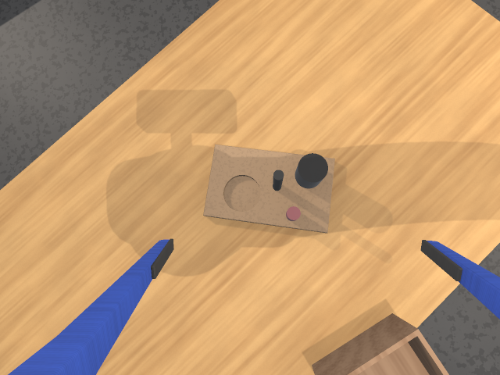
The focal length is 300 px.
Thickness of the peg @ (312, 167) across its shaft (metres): 0.024
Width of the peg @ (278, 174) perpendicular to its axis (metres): 0.008
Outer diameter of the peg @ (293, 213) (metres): 0.012
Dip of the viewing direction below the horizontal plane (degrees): 79
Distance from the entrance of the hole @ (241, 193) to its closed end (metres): 0.005
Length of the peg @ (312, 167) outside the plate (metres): 0.030
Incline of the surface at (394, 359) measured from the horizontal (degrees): 0
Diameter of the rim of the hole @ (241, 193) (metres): 0.034
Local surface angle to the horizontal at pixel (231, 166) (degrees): 0
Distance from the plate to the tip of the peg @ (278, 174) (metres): 0.050
